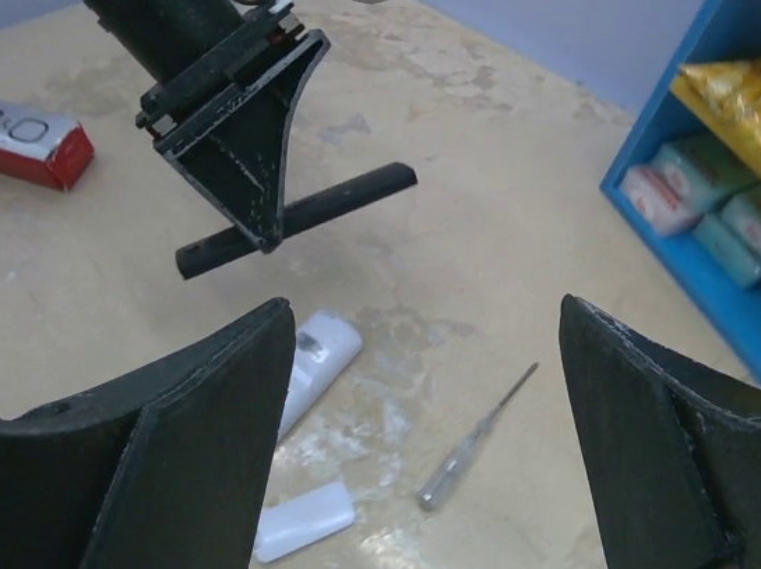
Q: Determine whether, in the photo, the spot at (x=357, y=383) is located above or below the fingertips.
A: below
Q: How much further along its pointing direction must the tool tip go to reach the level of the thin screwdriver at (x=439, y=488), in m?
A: 0.021 m
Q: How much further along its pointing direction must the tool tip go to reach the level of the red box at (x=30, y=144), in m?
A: 0.245 m
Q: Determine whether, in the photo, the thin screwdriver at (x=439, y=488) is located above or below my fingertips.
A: below
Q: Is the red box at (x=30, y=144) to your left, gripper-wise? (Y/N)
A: Y
